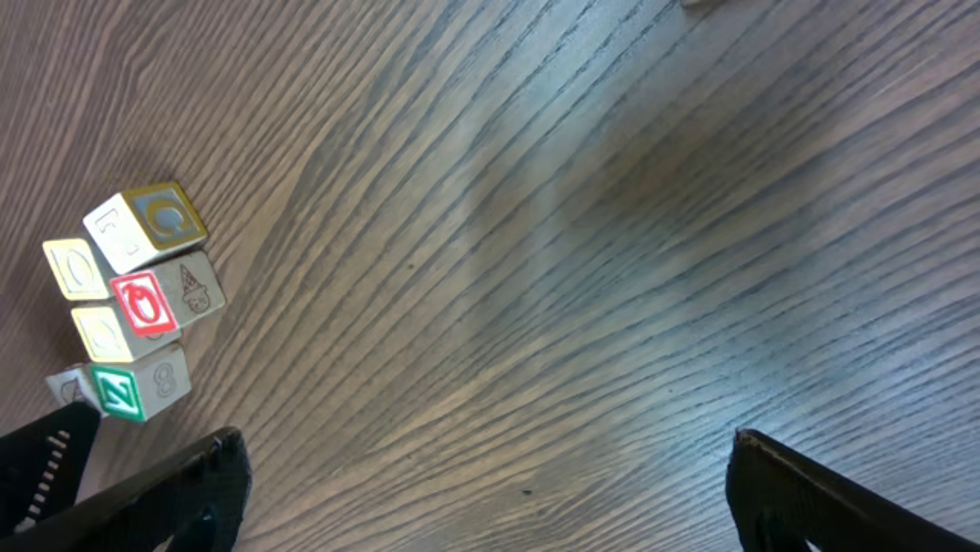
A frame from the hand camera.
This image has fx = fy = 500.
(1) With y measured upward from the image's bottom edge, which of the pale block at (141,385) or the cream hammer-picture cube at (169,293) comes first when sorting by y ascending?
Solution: the pale block
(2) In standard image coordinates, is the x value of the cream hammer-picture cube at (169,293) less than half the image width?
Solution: yes
